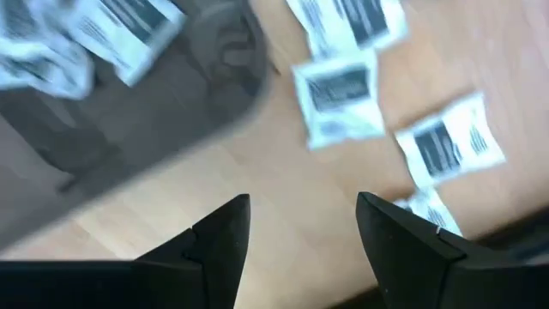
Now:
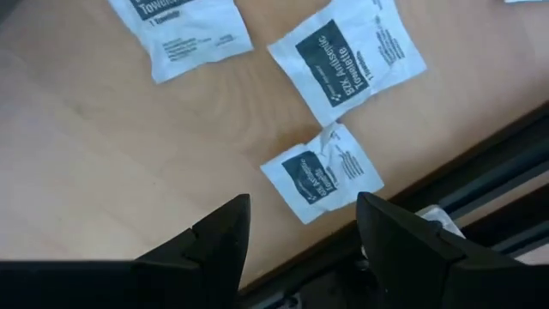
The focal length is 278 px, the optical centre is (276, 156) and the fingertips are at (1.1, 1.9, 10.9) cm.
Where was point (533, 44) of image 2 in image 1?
out of view
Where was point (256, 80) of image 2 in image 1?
[380, 154]
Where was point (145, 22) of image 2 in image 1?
[316, 112]
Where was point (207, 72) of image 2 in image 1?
[349, 146]
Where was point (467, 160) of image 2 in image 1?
[524, 226]
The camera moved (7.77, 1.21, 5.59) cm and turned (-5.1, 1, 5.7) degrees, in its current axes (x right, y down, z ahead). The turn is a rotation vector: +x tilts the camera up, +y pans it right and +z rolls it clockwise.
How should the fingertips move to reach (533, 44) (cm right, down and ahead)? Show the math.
Match in image 1: out of view, so can't triangulate
Depth by eye ≈ 12.9 cm
Right of the camera ≈ 12.1 cm
Down from the camera ≈ -5.3 cm
From the fingertips = (right, down, depth) - fingertips = (12.1, -5.3, 12.9) - (1.1, 1.9, 10.9) = (11.0, -7.2, 2.0) cm
Would the fingertips close on that exact spot? no
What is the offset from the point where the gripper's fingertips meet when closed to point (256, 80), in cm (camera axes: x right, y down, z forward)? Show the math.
Match in image 1: (380, 154)
Lens distortion: small
Without the rotation = (380, 154) rotated by (5.1, -1, -5.7) degrees = (373, 119)
Shift in x = 373 - 256 = 117 px
Pixels from centre = 373 - 276 = 97 px
Depth = (focal length · move right - pixels from centre · move ahead) / shift = (278 · 7.77 - 97 · 5.59) / 117 = (2160.06 - 542.23) / 117 = 1617.83 / 117 = 13.8 cm
Right of the camera = (x - centre x) · depth / focal length = (256 - 276) · 13.8 / 278 = -1.0 cm
Down from the camera = (y - centre y) · depth / focal length = (80 - 156) · 13.8 / 278 = -3.8 cm
From the fingertips = (right, down, depth) - fingertips = (-1.0, -3.8, 13.8) - (1.1, 1.9, 10.9) = (-2.1, -5.7, 2.9) cm
Would the fingertips close on that exact spot? no
